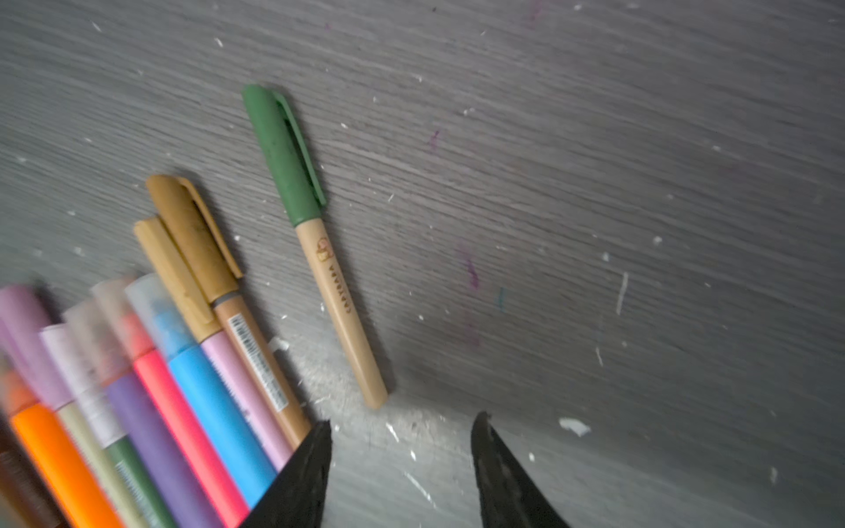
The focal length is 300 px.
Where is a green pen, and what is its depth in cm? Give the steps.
Position in the image: (274, 125)
Endpoints: (259, 86), (384, 401)
Size in pixels = √((384 − 259)² + (401 − 86)²) = 339 px
Actual size ≈ 13.9 cm
Depth = focal length × actual size / size in pixels = 300 × 13.9 / 339 = 12.3 cm
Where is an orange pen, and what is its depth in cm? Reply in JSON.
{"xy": [57, 459], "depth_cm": 13.3}
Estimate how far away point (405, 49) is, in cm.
12.9
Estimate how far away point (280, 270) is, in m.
0.137
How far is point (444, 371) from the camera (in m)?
0.131
